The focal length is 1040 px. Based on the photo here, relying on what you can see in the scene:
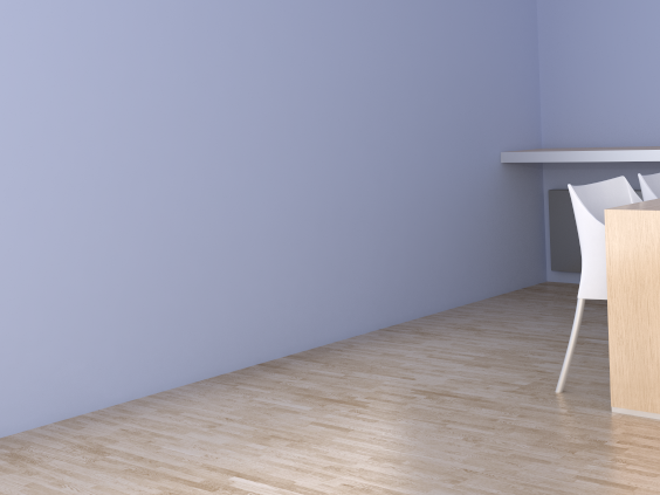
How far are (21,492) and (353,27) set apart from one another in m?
2.75

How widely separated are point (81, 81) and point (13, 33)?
1.03 ft

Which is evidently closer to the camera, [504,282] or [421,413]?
[421,413]

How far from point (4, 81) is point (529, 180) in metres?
3.45

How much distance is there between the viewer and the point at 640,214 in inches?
136

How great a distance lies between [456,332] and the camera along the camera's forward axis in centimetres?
511

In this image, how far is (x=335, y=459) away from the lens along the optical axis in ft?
11.0

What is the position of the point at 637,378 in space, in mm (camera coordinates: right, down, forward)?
(1059, 455, 3534)

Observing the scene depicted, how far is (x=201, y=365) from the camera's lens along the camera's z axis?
4.49 m

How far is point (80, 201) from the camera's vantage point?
159 inches

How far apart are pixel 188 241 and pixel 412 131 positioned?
1559 mm

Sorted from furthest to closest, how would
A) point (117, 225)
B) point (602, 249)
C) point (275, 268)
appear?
1. point (275, 268)
2. point (117, 225)
3. point (602, 249)

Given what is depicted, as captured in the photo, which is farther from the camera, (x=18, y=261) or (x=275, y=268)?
(x=275, y=268)

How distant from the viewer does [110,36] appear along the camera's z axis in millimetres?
4080

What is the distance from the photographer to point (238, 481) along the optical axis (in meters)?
3.21

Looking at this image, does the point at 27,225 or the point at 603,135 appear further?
the point at 603,135

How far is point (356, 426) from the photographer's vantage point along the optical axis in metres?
3.68

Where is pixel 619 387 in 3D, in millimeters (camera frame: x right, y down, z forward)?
(1011, 493, 3586)

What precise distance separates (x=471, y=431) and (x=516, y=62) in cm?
319

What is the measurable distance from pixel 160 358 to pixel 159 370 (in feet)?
0.15

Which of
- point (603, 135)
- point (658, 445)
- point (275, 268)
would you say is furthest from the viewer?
point (603, 135)

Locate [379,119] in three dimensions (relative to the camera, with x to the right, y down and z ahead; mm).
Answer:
(252, -647, 5243)

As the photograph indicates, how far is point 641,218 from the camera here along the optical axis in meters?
3.44
